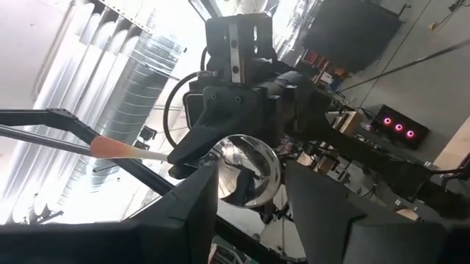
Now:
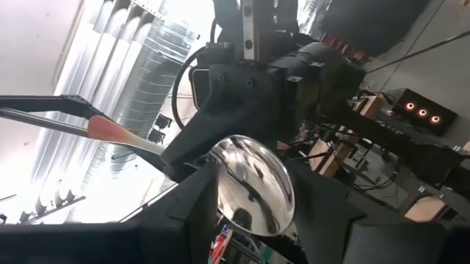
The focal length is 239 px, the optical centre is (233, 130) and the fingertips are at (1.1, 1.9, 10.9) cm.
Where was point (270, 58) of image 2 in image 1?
[254, 83]
